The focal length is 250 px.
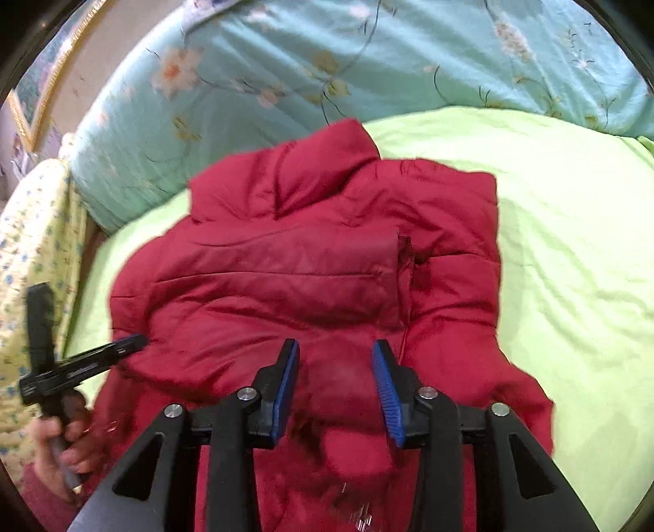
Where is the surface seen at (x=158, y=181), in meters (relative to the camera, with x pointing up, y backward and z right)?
(0.209, -0.414, -0.370)

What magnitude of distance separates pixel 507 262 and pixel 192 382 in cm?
25.3

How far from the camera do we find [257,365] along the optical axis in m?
0.136

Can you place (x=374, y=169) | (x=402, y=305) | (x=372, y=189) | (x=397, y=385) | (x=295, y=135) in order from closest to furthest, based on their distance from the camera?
(x=397, y=385)
(x=402, y=305)
(x=372, y=189)
(x=374, y=169)
(x=295, y=135)

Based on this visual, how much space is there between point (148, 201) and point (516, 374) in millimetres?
685

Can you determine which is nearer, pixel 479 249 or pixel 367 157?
pixel 479 249

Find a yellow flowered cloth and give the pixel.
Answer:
(28, 245)

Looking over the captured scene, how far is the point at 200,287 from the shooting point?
6.94 inches

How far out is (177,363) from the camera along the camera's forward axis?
155mm

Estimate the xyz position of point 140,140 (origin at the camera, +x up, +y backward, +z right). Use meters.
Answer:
(0.271, -0.329, -0.373)

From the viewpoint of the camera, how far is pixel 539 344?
0.126m

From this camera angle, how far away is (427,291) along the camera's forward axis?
0.448 ft

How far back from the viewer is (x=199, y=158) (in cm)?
37.8

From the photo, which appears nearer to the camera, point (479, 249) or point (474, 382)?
point (474, 382)

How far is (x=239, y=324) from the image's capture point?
0.156 m

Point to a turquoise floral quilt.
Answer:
(327, 61)

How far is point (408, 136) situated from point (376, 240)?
0.237m

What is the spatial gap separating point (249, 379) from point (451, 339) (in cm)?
11.5

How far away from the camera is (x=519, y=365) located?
0.419 ft

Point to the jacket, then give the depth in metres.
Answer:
[306,266], 0.144 metres
